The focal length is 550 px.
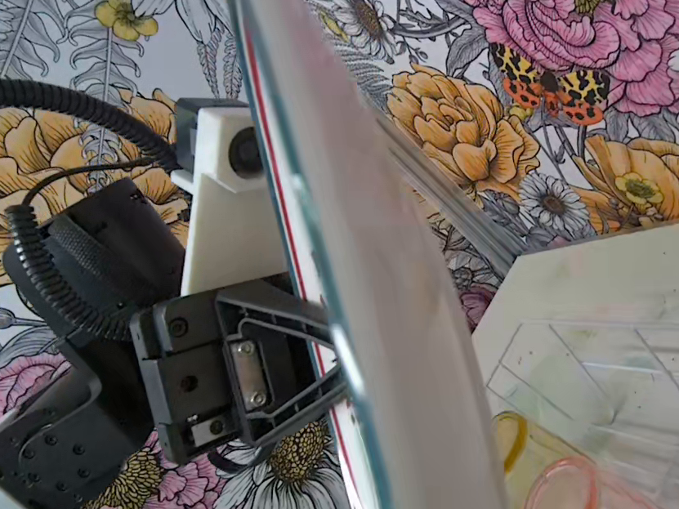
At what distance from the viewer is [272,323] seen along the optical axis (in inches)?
9.19

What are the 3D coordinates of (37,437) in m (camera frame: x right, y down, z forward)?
(-0.145, 0.087, 0.328)

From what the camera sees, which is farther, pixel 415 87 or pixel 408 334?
pixel 415 87

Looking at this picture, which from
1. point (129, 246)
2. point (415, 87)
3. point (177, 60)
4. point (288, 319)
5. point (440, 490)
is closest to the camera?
point (440, 490)

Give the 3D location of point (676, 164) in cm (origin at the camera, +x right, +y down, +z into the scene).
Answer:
(38.4, -9.8, 55.9)

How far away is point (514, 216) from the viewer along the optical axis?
35.50 inches

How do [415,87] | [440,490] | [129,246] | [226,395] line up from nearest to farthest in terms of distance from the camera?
[440,490]
[226,395]
[129,246]
[415,87]

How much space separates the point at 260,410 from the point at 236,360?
0.071 ft

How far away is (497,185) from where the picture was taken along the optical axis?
86.4 cm

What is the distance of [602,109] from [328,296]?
604 mm

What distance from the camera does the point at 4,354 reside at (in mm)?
802

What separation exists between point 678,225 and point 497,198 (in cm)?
34.7

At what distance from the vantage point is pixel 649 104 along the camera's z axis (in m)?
0.529

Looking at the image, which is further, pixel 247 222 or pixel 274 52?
pixel 247 222

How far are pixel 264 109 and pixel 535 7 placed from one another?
543mm

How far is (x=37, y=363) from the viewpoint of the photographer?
0.810 m

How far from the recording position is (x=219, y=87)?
901 millimetres

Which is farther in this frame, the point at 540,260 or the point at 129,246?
the point at 540,260

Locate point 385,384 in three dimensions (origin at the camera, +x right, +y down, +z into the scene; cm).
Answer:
(0.7, 1.8, 8.1)

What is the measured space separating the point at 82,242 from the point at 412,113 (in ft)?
2.102

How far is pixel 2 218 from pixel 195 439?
0.665 metres

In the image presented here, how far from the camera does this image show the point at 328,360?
22.5 cm

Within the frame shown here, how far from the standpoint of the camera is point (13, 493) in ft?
1.107
